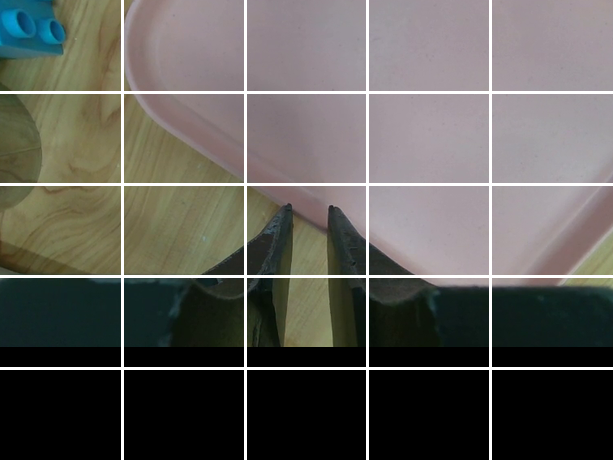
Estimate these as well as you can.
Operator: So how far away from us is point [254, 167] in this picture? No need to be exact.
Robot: Point [254, 167] sits about 158mm away.
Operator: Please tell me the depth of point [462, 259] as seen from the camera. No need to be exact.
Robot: It's roughly 170mm from the lens.
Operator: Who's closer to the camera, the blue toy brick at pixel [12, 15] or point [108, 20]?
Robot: The blue toy brick at pixel [12, 15] is closest.
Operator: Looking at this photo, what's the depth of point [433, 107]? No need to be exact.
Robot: 154mm.
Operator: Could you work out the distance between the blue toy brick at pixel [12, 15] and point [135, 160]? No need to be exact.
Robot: approx 65mm
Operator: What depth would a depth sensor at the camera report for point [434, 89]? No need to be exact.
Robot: About 152mm from the camera.
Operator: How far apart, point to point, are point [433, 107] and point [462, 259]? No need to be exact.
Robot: Roughly 76mm in a straight line.
